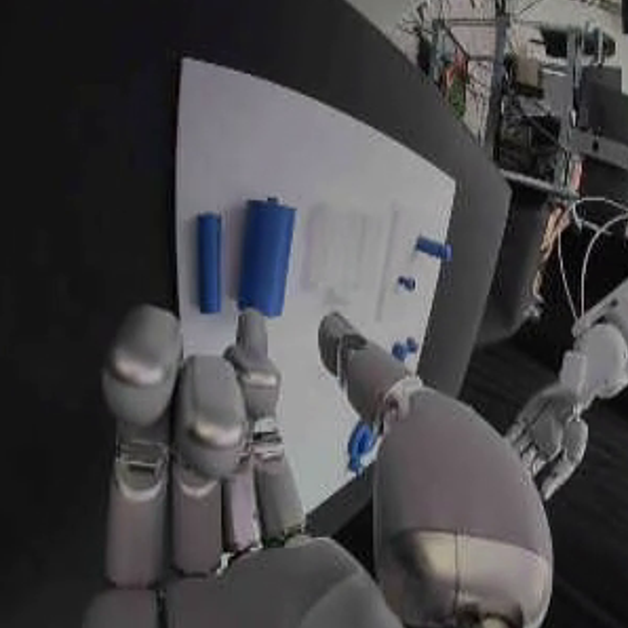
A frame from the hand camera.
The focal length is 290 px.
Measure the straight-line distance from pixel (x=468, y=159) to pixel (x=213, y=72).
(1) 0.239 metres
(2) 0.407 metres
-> (2) 0.407 metres
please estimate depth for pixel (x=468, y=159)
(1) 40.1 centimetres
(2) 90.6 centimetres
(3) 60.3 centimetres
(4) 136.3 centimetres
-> (1) 40.1 centimetres
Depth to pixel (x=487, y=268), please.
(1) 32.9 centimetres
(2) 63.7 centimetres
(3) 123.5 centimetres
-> (2) 63.7 centimetres
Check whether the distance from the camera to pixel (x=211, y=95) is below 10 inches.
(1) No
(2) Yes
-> (2) Yes
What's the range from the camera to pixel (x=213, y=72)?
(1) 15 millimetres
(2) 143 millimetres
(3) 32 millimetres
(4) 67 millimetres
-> (2) 143 millimetres
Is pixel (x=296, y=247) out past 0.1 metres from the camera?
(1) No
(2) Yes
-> (2) Yes
